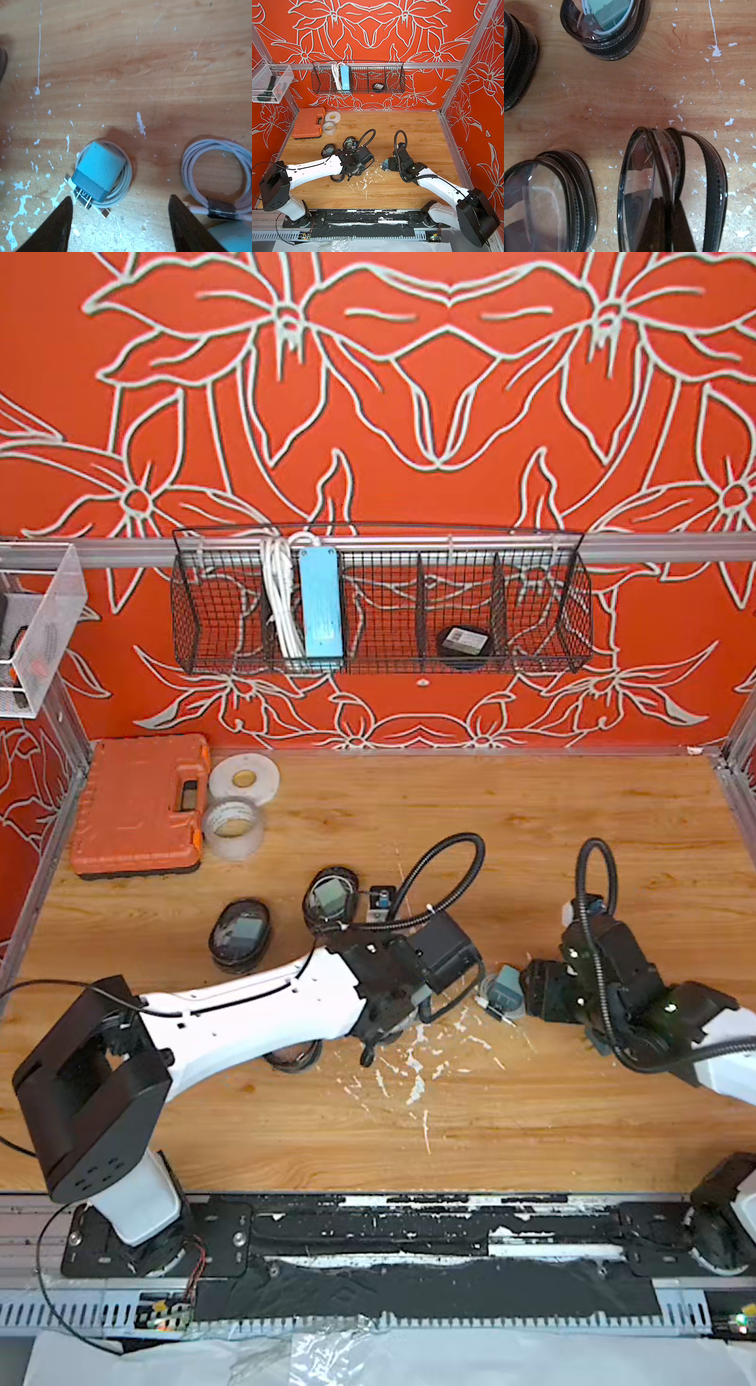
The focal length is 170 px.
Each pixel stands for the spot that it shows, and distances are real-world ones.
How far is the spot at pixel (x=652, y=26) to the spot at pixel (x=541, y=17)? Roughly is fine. 14 centimeters
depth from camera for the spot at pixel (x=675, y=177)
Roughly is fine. 9 centimeters
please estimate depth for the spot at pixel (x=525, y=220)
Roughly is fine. 18 centimeters
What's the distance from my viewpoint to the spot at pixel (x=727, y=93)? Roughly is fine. 17 centimeters
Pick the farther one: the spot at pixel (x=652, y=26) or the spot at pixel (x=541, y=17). the spot at pixel (x=541, y=17)
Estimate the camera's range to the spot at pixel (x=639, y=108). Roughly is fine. 19 centimeters
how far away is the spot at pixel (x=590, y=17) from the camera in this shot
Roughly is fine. 18 centimeters
